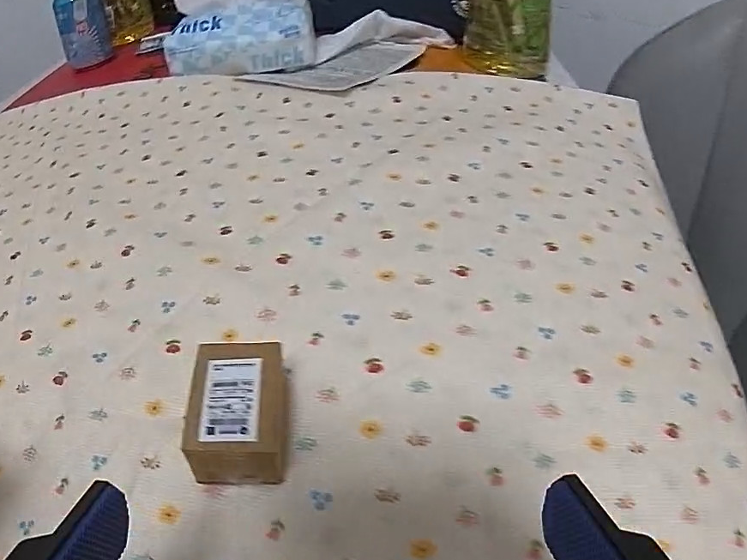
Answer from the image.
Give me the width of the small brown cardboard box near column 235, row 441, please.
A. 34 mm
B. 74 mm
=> A
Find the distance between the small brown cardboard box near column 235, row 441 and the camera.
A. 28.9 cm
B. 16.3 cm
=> B
